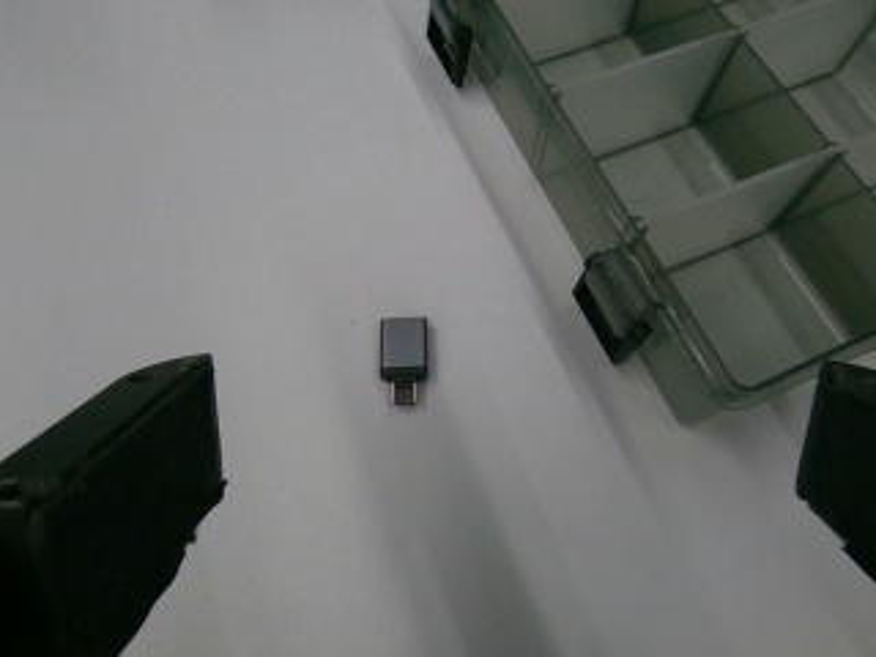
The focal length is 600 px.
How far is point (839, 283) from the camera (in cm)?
17.9
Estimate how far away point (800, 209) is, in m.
0.181
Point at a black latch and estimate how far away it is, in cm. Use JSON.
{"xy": [617, 307], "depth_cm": 16.0}
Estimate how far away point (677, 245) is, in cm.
17.6
